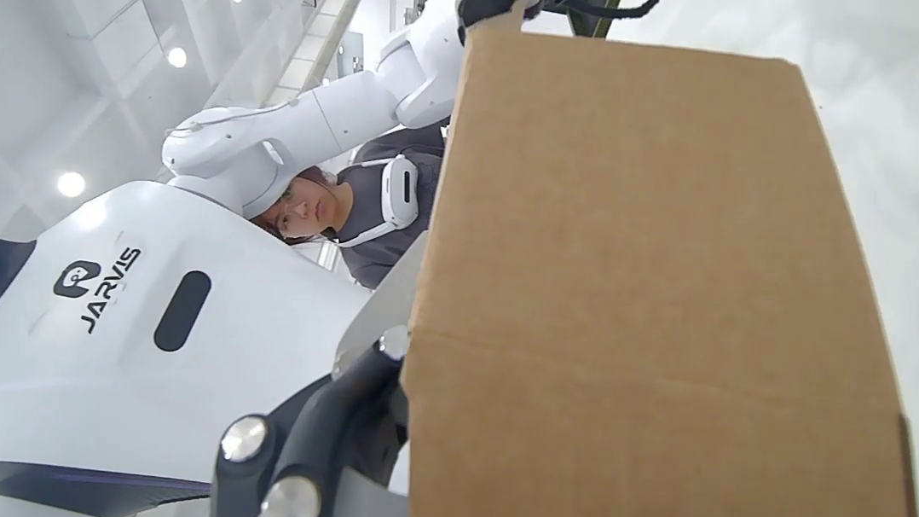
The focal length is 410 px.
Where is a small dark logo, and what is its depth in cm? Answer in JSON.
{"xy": [78, 272], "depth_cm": 29.9}
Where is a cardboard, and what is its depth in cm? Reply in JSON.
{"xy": [662, 453], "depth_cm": 5.2}
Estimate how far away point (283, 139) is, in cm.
50.0
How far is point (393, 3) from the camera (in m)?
6.36
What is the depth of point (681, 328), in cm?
6.1
